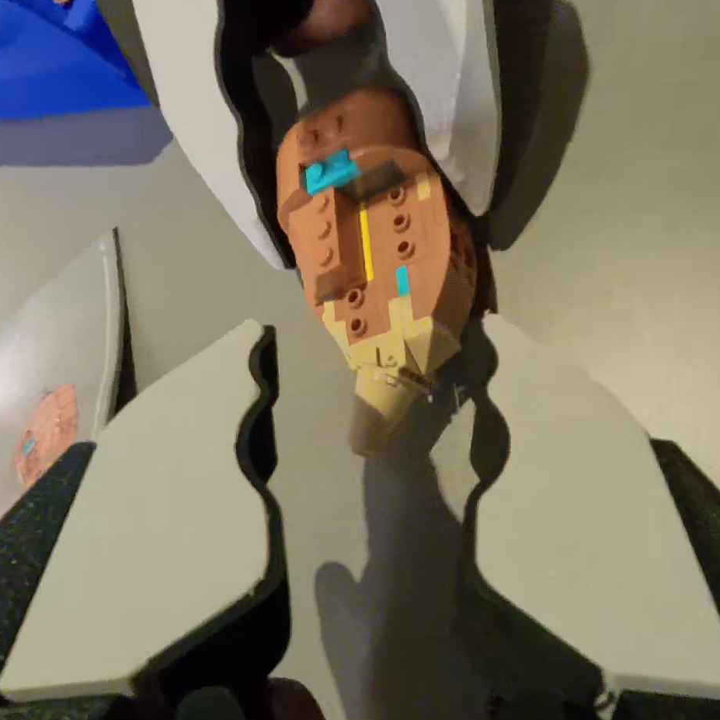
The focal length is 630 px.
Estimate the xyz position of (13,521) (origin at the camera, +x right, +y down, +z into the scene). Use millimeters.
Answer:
(-44, 21, 80)

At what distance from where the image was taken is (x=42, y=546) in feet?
0.252

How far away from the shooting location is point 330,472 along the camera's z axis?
0.180m

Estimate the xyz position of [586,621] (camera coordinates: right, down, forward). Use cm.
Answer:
(2.4, 2.8, 6.6)

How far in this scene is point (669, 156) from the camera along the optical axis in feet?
0.512

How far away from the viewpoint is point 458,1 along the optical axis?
0.139 metres

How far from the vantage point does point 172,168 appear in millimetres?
273

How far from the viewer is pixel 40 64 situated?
0.281 metres

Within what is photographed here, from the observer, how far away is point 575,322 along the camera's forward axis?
0.155 m

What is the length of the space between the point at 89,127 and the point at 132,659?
322mm

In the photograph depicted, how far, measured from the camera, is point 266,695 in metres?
0.159

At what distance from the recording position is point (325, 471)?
18.2 cm

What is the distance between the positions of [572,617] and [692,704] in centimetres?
1.3

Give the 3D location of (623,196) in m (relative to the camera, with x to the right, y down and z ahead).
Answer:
(0.068, -0.041, 0.159)
